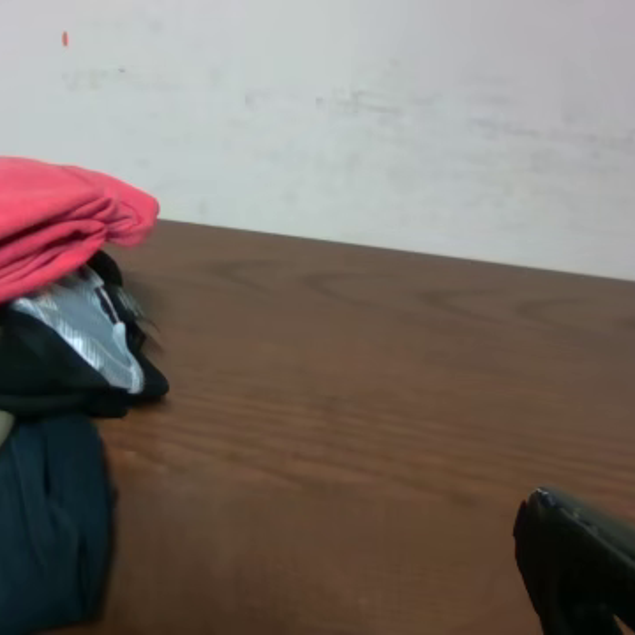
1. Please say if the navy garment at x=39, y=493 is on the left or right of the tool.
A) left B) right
A) left
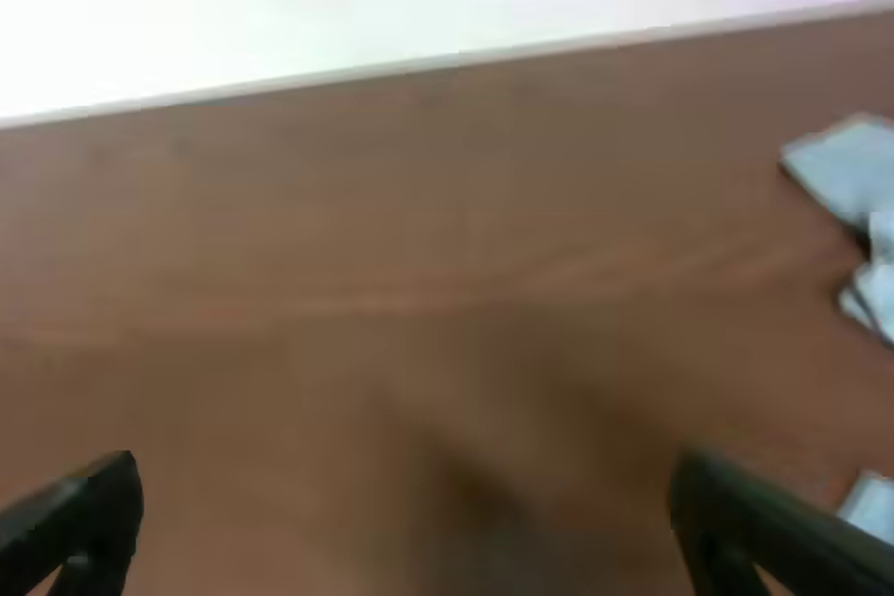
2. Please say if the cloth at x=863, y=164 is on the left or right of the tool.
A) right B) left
A) right
